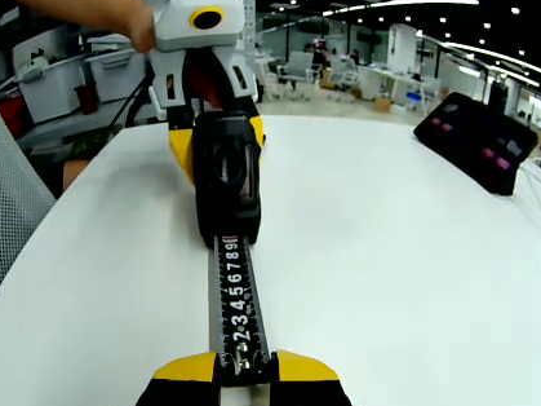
How far is the blade @ [236, 301] from where the picture was taken (centimetres)? Answer in JSON.

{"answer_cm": 14}

Depth-wise, which is further back, pixel [364, 18] or pixel [20, 197]? Answer in JSON.

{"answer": "pixel [364, 18]"}

which is deeper pixel [399, 301] or pixel [270, 145]
Answer in JSON.

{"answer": "pixel [270, 145]"}

I want the one farther from the camera, pixel [291, 234] or pixel [306, 282]. Answer in JSON.

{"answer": "pixel [291, 234]"}

